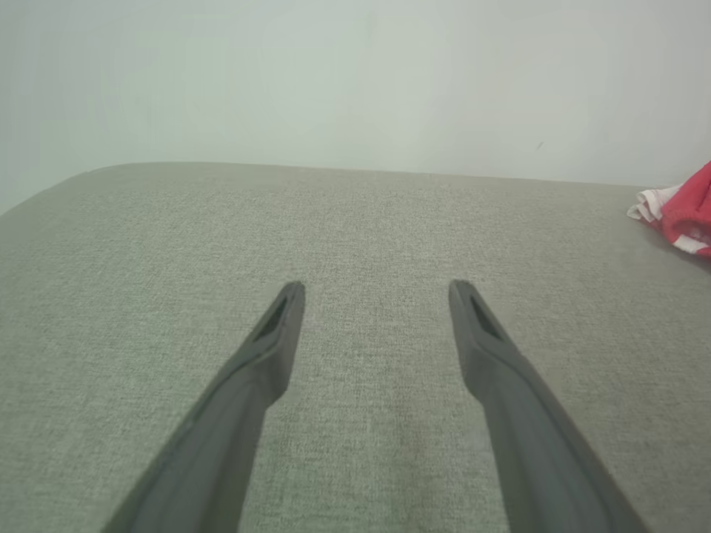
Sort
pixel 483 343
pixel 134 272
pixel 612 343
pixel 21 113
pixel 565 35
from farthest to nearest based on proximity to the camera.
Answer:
1. pixel 21 113
2. pixel 565 35
3. pixel 134 272
4. pixel 612 343
5. pixel 483 343

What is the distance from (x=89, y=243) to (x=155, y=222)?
4.8cm

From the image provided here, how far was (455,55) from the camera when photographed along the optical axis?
49.2cm

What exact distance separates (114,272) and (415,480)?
0.741ft

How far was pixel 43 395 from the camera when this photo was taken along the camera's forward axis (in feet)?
0.552

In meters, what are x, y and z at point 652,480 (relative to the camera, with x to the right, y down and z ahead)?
(0.126, 0.091, 0.137)

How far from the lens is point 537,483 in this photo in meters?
0.056

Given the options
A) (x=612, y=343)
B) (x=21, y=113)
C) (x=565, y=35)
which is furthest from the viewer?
(x=21, y=113)

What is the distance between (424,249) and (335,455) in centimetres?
15.4

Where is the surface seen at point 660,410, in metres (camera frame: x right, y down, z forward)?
(0.147, 0.069, 0.159)

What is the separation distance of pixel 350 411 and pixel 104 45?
0.611m

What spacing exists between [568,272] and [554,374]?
9.1cm

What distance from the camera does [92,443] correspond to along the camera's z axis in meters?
0.151

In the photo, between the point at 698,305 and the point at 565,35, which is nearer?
the point at 698,305

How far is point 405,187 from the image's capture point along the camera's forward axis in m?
0.350

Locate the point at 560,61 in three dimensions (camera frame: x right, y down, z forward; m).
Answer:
(0.284, -0.286, 0.487)

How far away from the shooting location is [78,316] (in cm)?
20.8

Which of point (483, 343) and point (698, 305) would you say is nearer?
point (483, 343)

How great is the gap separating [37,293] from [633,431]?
0.342 m

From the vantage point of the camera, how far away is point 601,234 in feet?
0.929

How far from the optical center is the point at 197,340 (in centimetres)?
19.3

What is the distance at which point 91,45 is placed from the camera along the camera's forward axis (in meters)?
0.500

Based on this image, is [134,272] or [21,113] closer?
[134,272]
